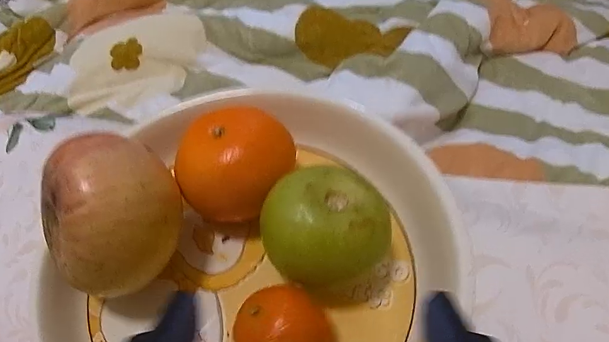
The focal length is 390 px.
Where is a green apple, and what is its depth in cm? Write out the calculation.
Location: (325, 225)
Opposite edges: (278, 179), (369, 274)
Size in pixels = sqrt((369 - 278)^2 + (274 - 179)^2) = 132 px
True size ≈ 4.9 cm
Depth = focal length * true size / size in pixels = 390 * 4.9 / 132 = 14.5 cm
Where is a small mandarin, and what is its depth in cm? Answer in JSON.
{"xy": [283, 334], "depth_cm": 12.9}
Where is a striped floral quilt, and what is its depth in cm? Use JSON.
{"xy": [371, 34], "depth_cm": 53.5}
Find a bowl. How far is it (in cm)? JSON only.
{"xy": [440, 211], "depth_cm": 15.8}
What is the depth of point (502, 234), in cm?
18.4
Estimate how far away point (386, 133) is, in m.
0.182
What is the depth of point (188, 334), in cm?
9.7
